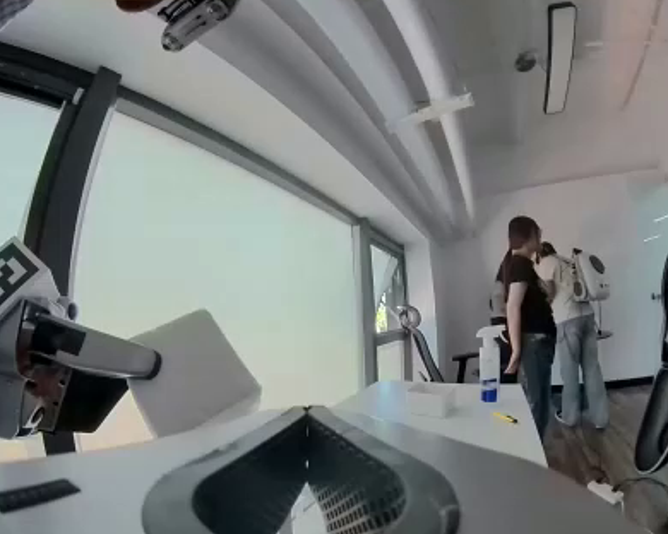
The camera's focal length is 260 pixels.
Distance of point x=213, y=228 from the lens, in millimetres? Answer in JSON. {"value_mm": 981}
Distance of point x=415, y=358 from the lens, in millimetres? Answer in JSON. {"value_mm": 2438}
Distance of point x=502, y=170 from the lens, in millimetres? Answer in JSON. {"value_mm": 3143}
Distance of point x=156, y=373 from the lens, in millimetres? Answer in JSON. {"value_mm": 164}
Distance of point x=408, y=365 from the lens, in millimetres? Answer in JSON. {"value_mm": 2465}
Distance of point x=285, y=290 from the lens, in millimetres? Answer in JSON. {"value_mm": 1273}
